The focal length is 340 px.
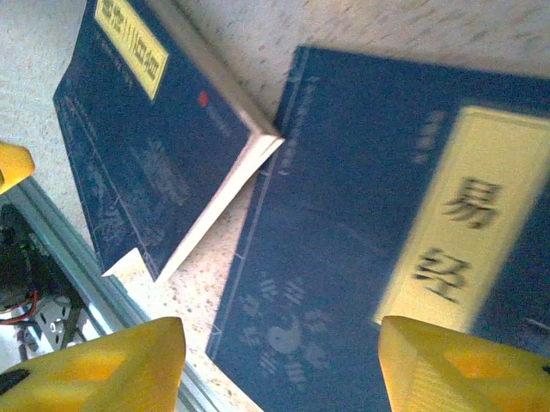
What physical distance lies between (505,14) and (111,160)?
0.819ft

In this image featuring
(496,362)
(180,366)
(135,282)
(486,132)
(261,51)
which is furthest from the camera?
(135,282)

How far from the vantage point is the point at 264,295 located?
7.00 inches

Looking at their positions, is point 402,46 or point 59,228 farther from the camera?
point 59,228

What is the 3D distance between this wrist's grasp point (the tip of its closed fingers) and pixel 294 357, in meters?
0.085

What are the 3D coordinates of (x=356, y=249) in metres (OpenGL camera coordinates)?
(0.034, -0.017, -0.145)

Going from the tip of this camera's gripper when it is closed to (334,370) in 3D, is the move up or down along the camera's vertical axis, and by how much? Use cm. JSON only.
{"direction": "down", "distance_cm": 3.9}

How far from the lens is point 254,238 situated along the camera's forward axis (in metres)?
0.181

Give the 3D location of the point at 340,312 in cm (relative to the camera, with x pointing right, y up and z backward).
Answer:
(2.9, -4.6, -15.0)

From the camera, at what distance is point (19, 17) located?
385 millimetres

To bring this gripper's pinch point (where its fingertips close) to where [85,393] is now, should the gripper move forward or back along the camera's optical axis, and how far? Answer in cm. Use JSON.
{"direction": "back", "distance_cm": 3.6}

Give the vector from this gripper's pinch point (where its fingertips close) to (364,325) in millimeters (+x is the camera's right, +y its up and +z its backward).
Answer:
(37, -15, -51)

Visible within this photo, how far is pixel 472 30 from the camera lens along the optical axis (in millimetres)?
129

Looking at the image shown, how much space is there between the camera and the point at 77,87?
277mm

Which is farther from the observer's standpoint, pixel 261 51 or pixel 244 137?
pixel 261 51

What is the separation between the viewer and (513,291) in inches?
4.48

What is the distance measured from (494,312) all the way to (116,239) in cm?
24.6

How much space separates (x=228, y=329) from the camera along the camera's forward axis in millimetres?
194

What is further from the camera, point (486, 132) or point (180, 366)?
point (486, 132)

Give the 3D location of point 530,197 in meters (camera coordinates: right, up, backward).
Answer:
(0.084, 0.004, -0.109)

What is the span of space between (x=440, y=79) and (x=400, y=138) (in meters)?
0.025

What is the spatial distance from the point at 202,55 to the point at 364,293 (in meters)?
0.147

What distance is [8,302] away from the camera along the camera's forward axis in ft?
1.090

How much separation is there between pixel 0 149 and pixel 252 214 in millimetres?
147

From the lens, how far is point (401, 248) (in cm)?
13.4

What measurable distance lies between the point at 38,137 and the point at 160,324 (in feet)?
1.244

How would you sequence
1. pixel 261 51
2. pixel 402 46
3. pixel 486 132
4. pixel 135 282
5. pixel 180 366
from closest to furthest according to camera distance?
1. pixel 180 366
2. pixel 486 132
3. pixel 402 46
4. pixel 261 51
5. pixel 135 282
